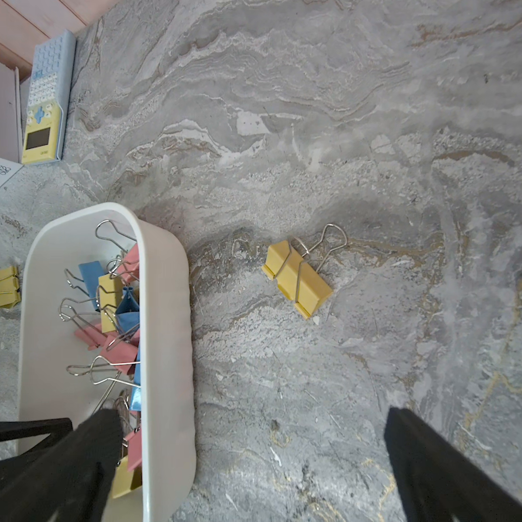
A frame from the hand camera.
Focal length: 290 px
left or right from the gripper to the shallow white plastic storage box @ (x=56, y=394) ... Left
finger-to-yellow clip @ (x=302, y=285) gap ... 4.4 inches
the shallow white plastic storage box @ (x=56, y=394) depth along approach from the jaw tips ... 5.3 inches
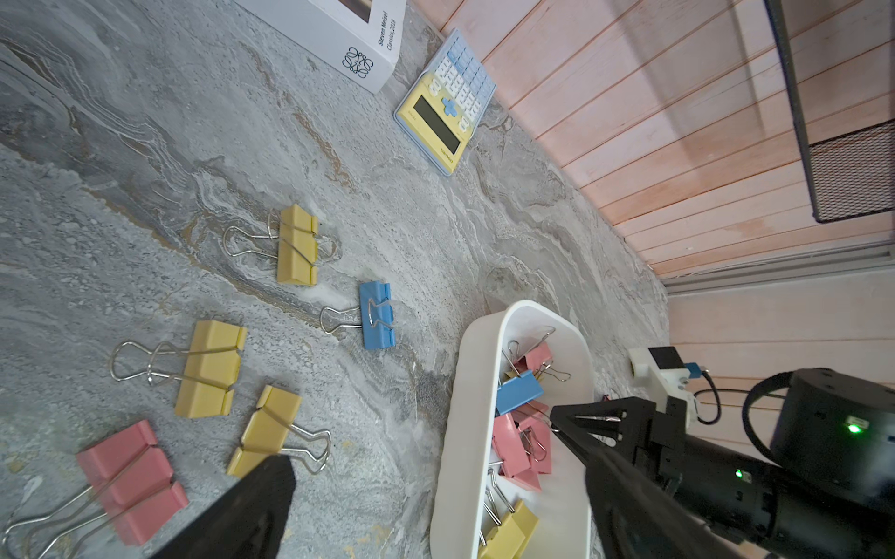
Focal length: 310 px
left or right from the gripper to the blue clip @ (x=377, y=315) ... Left
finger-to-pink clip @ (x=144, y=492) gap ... 6.6 inches
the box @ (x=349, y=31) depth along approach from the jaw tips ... 9.3 inches
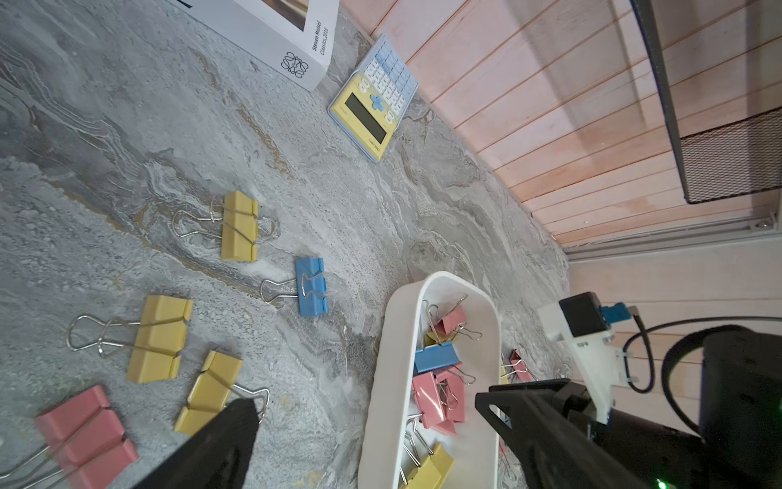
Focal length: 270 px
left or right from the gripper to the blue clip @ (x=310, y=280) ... Left
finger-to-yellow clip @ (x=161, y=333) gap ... 6.5 inches
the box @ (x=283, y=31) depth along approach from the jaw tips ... 9.1 inches
